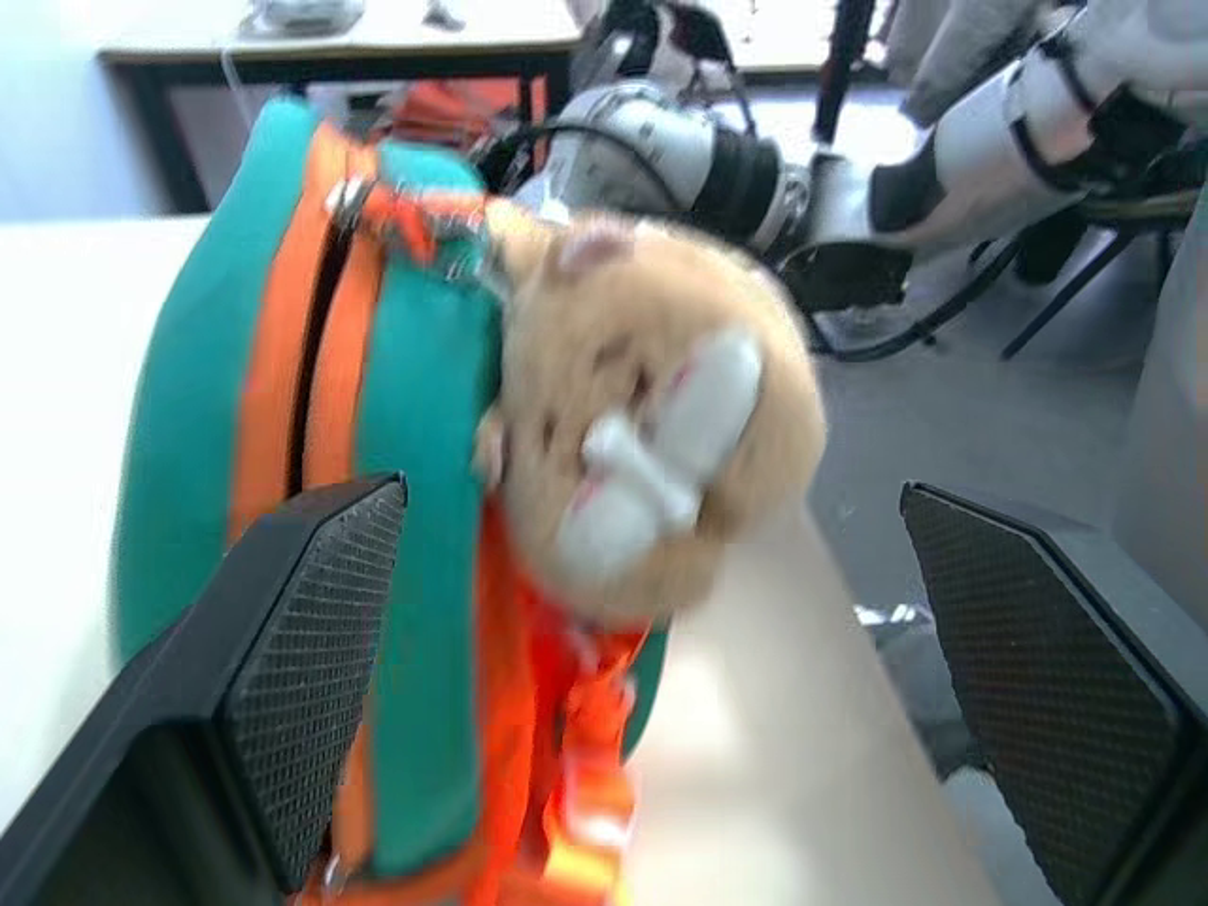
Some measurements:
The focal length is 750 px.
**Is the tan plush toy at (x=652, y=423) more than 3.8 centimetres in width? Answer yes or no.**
yes

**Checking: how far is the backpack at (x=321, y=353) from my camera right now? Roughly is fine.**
15 centimetres

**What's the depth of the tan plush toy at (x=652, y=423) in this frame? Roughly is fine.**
16 centimetres

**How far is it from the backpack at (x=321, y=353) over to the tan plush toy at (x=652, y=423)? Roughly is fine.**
7 centimetres

